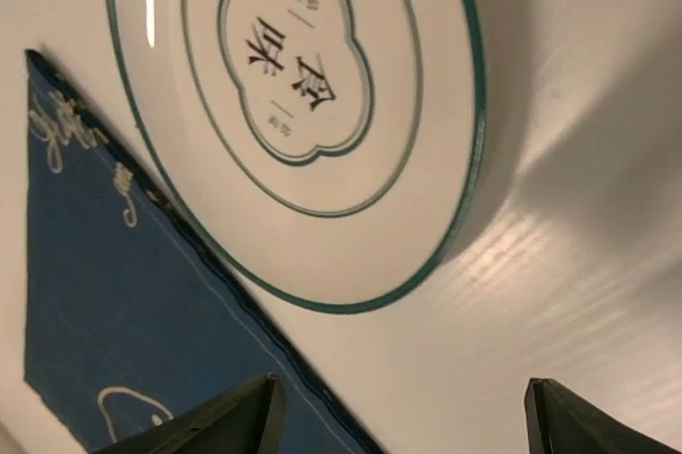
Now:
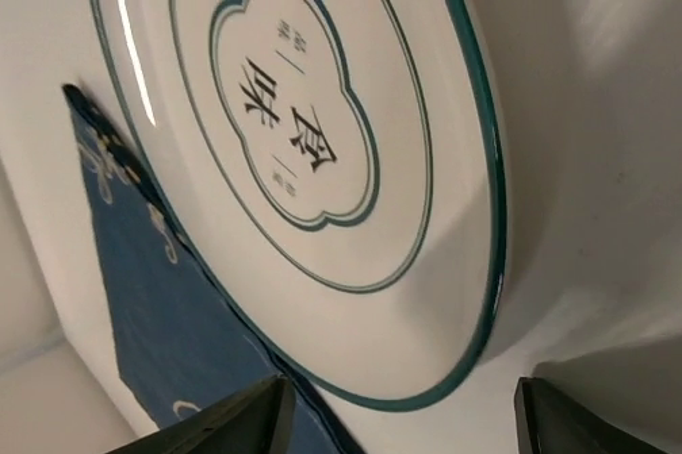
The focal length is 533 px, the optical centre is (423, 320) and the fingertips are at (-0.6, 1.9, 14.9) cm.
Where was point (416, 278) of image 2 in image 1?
[394, 197]
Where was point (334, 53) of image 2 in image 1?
[343, 8]
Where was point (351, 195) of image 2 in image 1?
[345, 128]
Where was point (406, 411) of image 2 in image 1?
[371, 310]
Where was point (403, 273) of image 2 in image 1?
[383, 194]
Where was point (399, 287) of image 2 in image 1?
[377, 207]
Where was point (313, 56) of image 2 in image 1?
[324, 12]
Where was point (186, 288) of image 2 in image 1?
[143, 250]
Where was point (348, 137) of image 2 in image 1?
[348, 78]
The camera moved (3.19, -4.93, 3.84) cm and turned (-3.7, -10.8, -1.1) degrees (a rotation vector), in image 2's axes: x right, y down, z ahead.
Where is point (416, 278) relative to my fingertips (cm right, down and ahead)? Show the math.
In image 1: (394, 197)
Lens distortion: small
Corrected for the turn = (394, 197) rotated by (3.7, 10.8, 1.1) degrees = (498, 159)
Disparity in y = 159 - 278 = -119 px
Pixels from centre = 159 - 320 = -161 px
Depth = (focal length × move down - pixels from centre × move ahead) / disparity = (533 × (-4.93) - (-161) × 3.84) / (-119) = (-2627.69 - (-618.24)) / (-119) = -2009.45 / (-119) = 16.9 cm
Right of the camera = (x - centre x) × depth / focal length = (416 - 423) × 16.9 / 533 = -0.2 cm
Down from the camera = (y - centre y) × depth / focal length = (278 - 320) × 16.9 / 533 = -1.3 cm
From the fingertips = (right, down, depth) - fingertips = (-0.2, -1.3, 16.9) - (-0.6, 1.9, 14.9) = (0.4, -3.2, 2.0) cm
Between the fingers? no
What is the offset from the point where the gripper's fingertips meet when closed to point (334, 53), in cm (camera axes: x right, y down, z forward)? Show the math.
In image 1: (343, 8)
Lens distortion: small
Corrected for the turn = (343, 8) rotated by (3.7, 10.8, 1.1) degrees = (449, -37)
Disparity in x = 449 - 334 = 115 px
Pixels from centre = 449 - 423 = 26 px
Depth = (focal length × move right - pixels from centre × move ahead) / disparity = (533 × 3.19 - 26 × 3.84) / 115 = (1700.27 - 99.84) / 115 = 1600.43 / 115 = 13.9 cm
Right of the camera = (x - centre x) × depth / focal length = (334 - 423) × 13.9 / 533 = -2.3 cm
Down from the camera = (y - centre y) × depth / focal length = (53 - 320) × 13.9 / 533 = -7.0 cm
From the fingertips = (right, down, depth) - fingertips = (-2.3, -7.0, 13.9) - (-0.6, 1.9, 14.9) = (-1.7, -8.9, -1.0) cm
Between the fingers? no
